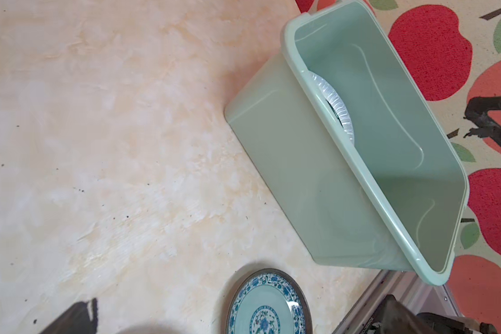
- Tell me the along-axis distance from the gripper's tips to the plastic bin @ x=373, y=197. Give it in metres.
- 0.223 metres
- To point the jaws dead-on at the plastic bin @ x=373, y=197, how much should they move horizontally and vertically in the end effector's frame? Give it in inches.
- right by 6.2 inches, then down by 4.8 inches
